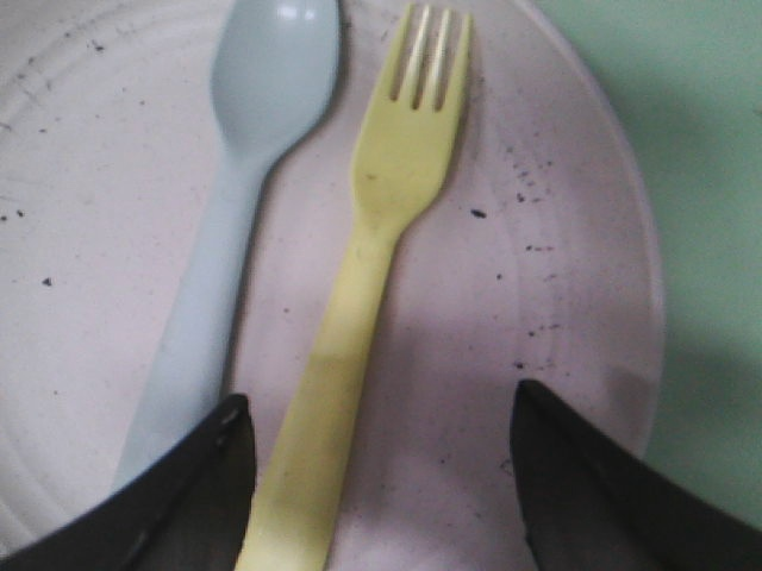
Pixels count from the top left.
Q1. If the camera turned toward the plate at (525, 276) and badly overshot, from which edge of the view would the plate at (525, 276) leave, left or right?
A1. left

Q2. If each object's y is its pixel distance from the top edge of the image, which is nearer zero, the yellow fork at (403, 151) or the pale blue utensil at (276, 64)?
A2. the pale blue utensil

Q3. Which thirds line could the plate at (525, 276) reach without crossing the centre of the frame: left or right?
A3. right

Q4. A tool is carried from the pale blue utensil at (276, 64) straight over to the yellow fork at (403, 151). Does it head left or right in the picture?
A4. right

